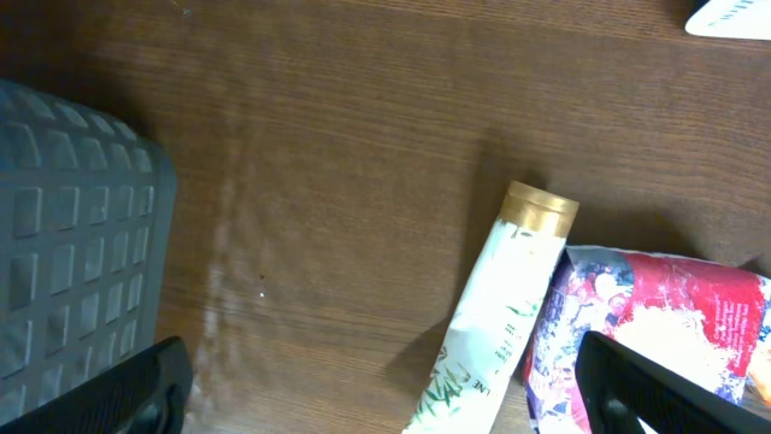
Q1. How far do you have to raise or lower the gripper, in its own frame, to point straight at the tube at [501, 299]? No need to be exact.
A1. 97 mm down

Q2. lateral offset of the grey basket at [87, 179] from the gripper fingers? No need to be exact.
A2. 171 mm left

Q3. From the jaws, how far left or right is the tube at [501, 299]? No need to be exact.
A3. 80 mm right

